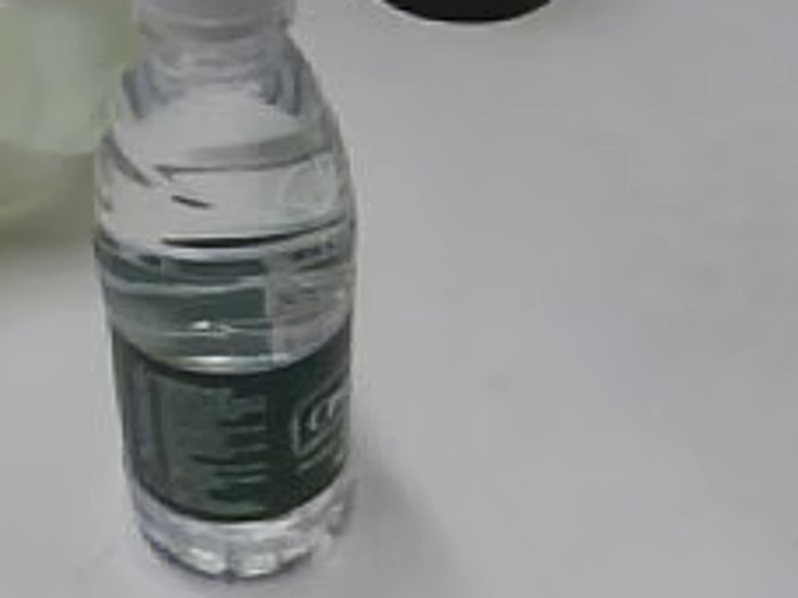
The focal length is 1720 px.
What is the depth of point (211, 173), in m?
0.353
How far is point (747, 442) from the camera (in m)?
0.480
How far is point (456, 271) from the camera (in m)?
0.522
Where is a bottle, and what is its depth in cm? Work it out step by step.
Location: (225, 183)
Edge pixels: (99, 232), (351, 232)
Apparent size = 351 − 99 = 252 px
Real size ≈ 5.4 cm
Depth = focal length × real size ÷ apparent size = 1720 × 5.4 ÷ 252 = 36.9 cm
